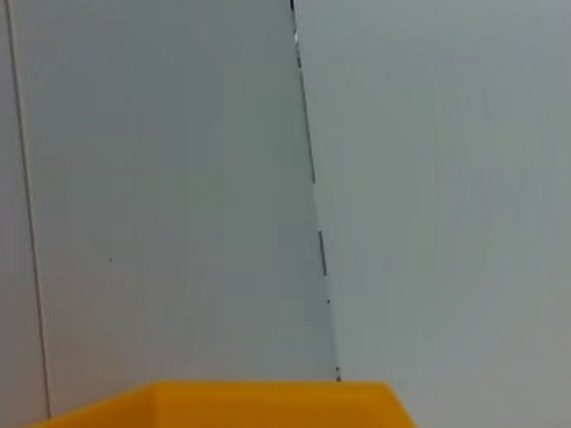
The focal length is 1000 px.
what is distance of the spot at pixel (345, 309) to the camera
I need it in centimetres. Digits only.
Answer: 102.7
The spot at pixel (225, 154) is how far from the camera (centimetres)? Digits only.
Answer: 87.9
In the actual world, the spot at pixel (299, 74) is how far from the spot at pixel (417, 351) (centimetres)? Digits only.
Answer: 30.0
